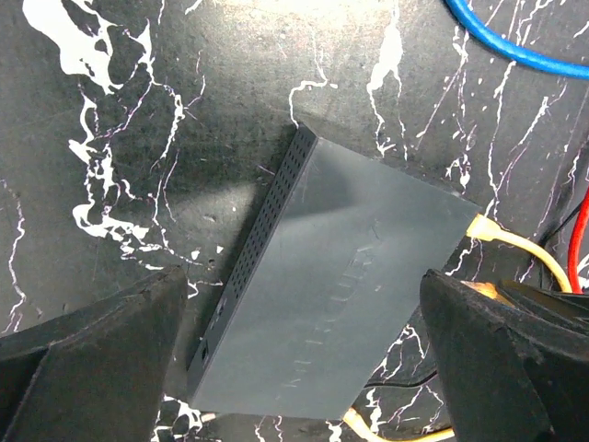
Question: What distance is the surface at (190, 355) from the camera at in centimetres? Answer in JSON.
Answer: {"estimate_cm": 22.7}

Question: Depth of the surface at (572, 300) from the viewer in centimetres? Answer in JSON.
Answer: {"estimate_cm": 20.4}

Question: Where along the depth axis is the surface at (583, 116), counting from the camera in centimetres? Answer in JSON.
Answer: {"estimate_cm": 22.1}

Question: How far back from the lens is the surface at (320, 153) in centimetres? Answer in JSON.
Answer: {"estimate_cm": 16.2}

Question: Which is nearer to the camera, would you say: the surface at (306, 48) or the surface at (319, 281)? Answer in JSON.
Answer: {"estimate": "surface at (306, 48)"}

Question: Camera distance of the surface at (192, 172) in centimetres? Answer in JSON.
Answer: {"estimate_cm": 17.9}

